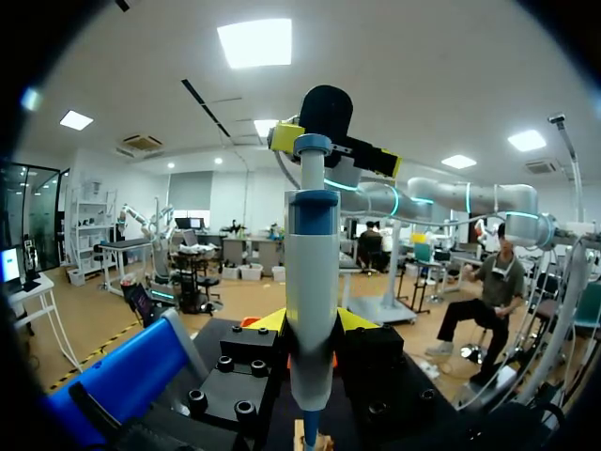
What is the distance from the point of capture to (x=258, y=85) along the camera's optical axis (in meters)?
1.668

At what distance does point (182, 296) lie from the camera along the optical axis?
6.985ft

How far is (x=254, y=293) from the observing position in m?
2.971

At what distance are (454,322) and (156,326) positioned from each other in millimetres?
2023

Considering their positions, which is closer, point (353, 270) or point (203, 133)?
point (353, 270)

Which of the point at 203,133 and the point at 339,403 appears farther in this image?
the point at 203,133

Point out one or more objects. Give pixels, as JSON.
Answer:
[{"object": "pipette", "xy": [309, 272]}]

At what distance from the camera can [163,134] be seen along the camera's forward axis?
245.6cm

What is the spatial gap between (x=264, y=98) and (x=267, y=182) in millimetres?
3279

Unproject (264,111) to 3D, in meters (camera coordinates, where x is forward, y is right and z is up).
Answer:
(2.291, -0.627, 1.691)

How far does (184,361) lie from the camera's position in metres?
0.187

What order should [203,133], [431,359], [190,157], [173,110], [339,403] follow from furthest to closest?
[190,157]
[203,133]
[173,110]
[431,359]
[339,403]

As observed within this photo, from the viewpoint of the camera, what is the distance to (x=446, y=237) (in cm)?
426.8

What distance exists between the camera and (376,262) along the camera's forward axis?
15.191 ft

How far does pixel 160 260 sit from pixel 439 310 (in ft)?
13.302

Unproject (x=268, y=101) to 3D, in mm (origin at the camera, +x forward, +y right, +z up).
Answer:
(2026, -523, 1665)

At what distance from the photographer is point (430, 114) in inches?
73.95

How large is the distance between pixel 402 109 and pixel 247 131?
7.937 feet
